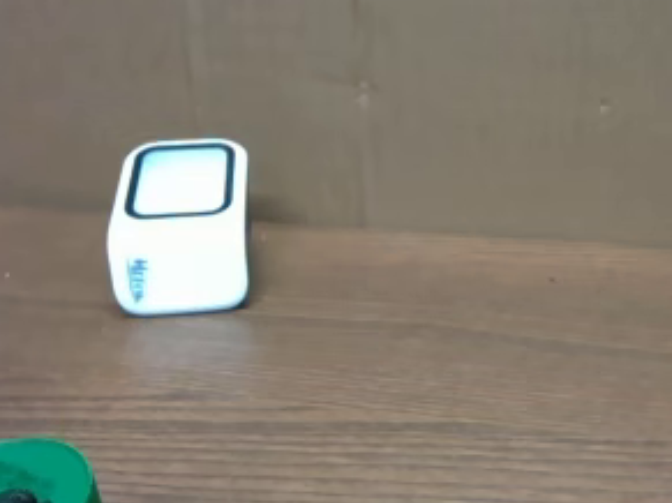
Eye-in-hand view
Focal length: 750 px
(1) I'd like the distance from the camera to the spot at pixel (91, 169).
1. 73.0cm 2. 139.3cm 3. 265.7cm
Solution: 1
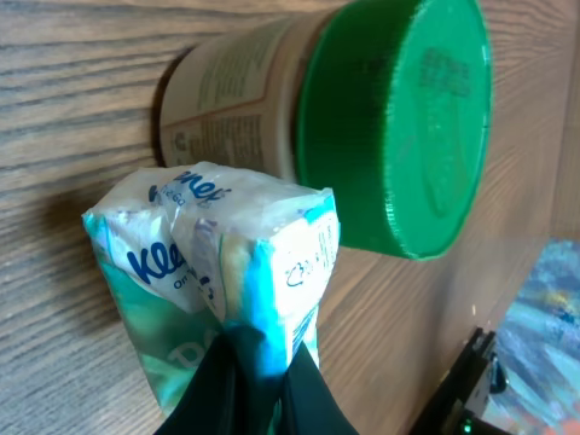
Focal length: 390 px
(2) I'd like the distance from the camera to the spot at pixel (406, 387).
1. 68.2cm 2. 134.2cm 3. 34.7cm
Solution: 3
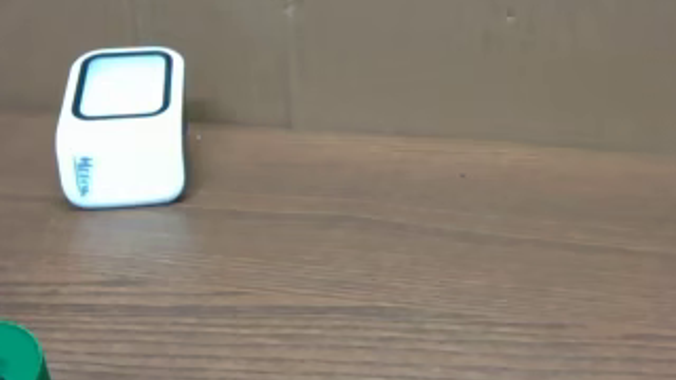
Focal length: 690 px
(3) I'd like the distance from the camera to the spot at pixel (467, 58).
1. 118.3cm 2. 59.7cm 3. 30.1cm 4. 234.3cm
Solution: 2
